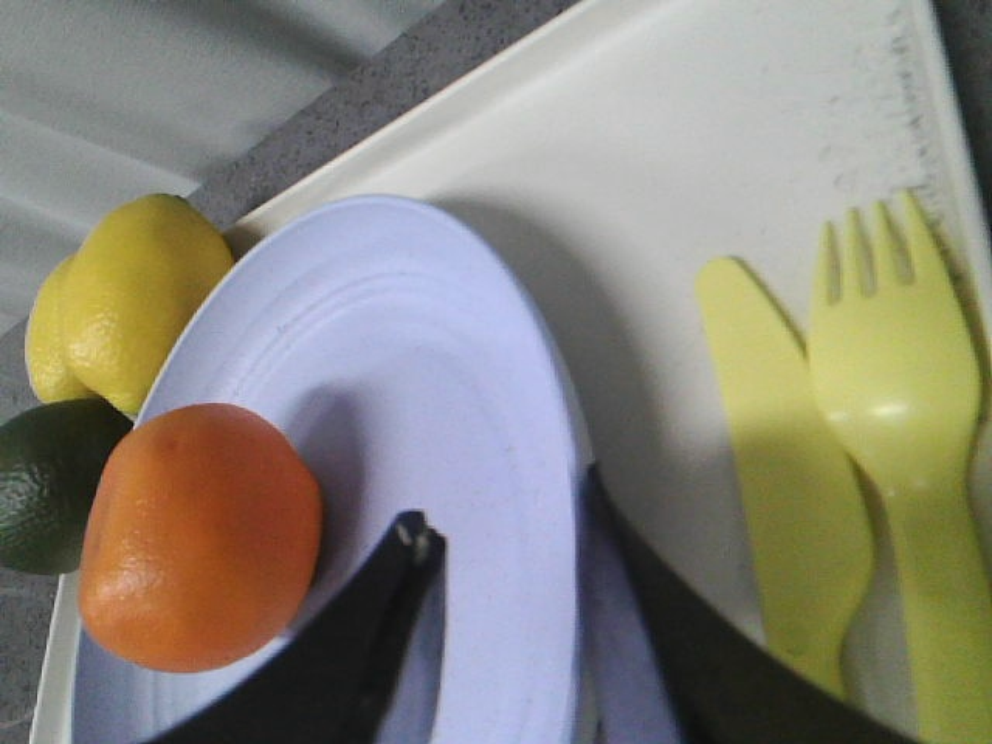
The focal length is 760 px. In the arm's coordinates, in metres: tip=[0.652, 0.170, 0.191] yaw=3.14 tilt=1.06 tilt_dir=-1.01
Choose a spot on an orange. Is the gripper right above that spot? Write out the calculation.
Orange: at (202, 543)
Where the gripper would land: (705, 602)
Offset right in the picture ≈ -0.099 m
Offset up in the picture ≈ 0.020 m
Picture right, in the arm's axes = (cos(yaw), sin(yaw)) = (cos(3.14), sin(3.14)) = (-1.000, 0.002)
Picture up, in the arm's axes = (-sin(yaw), cos(yaw)) = (-0.002, -1.000)
Move = offset right * picture right + offset up * picture up = -0.099 * (-1.000, 0.002) + 0.020 * (-0.002, -1.000) = (0.099, -0.020) m
Goal = tip + move = (0.652, 0.170) + (0.099, -0.020) = (0.751, 0.150) m
Distance to move = sqrt(0.099^2 + (-0.020)^2) = 0.101 m
Lined up (within 0.02 m)? 0.101 >= 0.02, so no
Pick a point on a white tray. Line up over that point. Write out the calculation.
White tray: at (648, 138)
Where the gripper would land: (705, 602)
Offset right in the picture ≈ 0.005 m (as if seen from straight overhead; perspective puts the point's pixel left of the landing spot)
Offset up in the picture ≈ 0.113 m
Picture right, in the arm's axes = (cos(yaw), sin(yaw)) = (cos(3.14), sin(3.14)) = (-1.000, 0.002)
Picture up, in the arm's axes = (-sin(yaw), cos(yaw)) = (-0.002, -1.000)
Move = offset right * picture right + offset up * picture up = 0.005 * (-1.000, 0.002) + 0.113 * (-0.002, -1.000) = (-0.005, -0.113) m
Goal = tip + move = (0.652, 0.170) + (-0.005, -0.113) = (0.647, 0.057) m
Distance to move = sqrt((-0.005)^2 + (-0.113)^2) = 0.113 m
Lined up before moving (within 0.02 m)? 0.113 >= 0.02, so no
